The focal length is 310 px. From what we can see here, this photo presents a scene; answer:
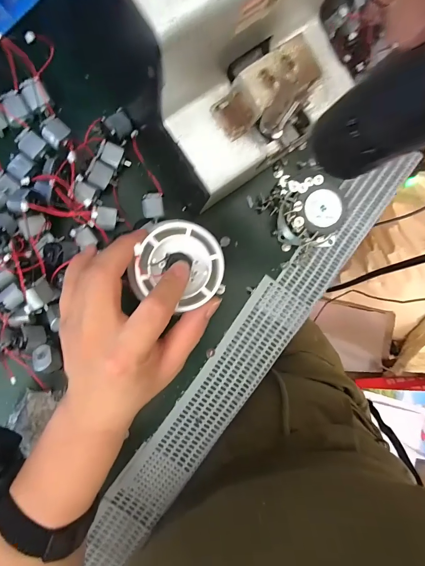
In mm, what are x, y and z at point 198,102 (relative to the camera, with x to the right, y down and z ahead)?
(-9, -113, 192)

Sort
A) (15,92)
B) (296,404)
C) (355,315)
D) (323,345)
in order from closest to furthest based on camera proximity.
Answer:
(15,92), (296,404), (323,345), (355,315)

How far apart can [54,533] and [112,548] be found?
9.9 cm

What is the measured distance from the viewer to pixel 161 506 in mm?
272

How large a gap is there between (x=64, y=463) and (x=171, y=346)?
4.13 inches

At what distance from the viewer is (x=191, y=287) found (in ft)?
0.66

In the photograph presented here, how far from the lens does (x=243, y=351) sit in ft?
0.93

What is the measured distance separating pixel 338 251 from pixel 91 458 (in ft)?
0.86

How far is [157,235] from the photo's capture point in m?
0.19

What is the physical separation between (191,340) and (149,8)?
166mm

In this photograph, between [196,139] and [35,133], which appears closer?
[196,139]

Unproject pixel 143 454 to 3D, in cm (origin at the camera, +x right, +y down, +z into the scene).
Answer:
(-6.2, 15.3, 27.1)

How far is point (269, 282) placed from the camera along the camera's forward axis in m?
0.29

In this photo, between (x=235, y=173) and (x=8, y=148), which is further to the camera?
(x=8, y=148)

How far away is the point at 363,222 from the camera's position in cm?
29.8

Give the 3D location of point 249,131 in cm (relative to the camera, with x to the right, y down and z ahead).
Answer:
(2.4, -9.7, 19.8)

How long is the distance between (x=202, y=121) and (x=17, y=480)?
0.27 m

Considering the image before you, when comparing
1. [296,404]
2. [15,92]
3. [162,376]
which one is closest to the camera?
[162,376]

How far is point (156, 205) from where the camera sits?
25.6cm

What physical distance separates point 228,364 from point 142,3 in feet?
0.82

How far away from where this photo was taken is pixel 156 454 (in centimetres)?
27.3

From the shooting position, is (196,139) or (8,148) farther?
(8,148)

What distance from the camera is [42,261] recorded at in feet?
0.74
